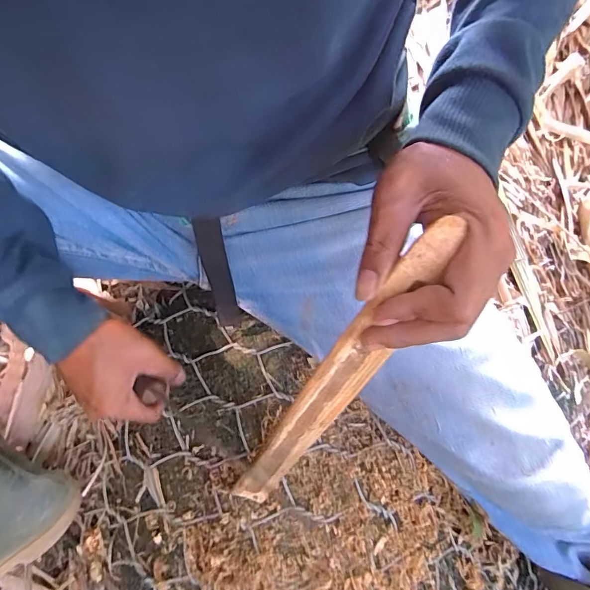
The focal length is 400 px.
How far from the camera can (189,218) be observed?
32.6cm

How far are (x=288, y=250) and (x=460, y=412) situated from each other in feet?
0.698

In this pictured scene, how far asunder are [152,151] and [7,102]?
0.273ft

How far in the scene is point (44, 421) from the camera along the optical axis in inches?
19.53

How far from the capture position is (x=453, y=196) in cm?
20.2

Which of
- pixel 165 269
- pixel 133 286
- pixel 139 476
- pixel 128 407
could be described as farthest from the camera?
pixel 133 286

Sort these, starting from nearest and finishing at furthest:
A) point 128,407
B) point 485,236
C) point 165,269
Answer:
point 485,236
point 128,407
point 165,269

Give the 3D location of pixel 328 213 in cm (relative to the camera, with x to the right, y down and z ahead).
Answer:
(2.9, -7.2, 35.1)

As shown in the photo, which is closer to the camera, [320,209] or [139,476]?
[320,209]

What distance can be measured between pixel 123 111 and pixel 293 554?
15.66 inches

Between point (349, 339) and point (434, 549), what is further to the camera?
point (434, 549)

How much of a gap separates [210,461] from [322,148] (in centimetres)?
32.0

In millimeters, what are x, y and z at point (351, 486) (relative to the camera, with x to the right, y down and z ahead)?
(57, 192, 401)

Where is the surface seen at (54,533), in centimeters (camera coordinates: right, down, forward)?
(-26.1, 25.9, 43.3)

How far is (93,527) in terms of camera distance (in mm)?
444

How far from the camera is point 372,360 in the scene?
0.808 feet

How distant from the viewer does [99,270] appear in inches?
15.34

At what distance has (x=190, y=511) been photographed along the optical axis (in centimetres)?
40.0

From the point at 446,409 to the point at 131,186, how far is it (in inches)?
12.82

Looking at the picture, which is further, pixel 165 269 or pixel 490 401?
pixel 165 269

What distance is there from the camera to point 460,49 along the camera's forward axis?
235 millimetres

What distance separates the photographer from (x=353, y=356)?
0.807 ft

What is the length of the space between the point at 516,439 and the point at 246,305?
280mm
